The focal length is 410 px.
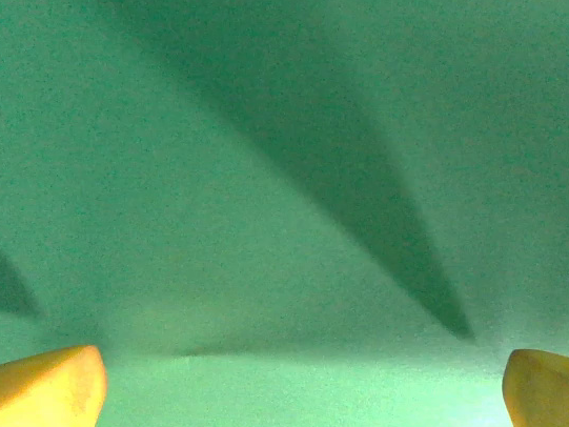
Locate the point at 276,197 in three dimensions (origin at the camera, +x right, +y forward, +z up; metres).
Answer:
(-0.002, 0.087, 0.003)

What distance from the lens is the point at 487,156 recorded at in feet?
0.271

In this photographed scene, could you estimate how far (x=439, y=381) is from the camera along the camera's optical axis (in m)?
0.099

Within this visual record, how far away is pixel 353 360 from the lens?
0.098 meters

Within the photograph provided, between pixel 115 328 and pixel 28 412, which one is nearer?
pixel 28 412

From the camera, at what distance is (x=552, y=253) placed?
0.289 feet

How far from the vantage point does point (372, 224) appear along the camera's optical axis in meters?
0.088

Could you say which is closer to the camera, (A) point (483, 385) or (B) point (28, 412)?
(B) point (28, 412)

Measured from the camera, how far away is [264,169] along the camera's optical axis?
0.085 meters

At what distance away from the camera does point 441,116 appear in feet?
0.265

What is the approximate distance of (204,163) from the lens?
86 mm

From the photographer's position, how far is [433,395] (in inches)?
3.93

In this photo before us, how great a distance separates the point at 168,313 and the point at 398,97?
0.229ft

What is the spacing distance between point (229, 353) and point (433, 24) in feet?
0.275

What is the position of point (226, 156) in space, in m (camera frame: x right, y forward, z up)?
(-0.012, 0.085, 0.012)

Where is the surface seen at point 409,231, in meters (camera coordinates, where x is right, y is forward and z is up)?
(0.027, 0.088, -0.004)

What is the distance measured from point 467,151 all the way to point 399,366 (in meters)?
0.053

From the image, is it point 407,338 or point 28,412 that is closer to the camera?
point 28,412

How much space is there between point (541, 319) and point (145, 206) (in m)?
0.094

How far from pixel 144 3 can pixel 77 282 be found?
2.43 inches

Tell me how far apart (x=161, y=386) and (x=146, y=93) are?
7.0 centimetres
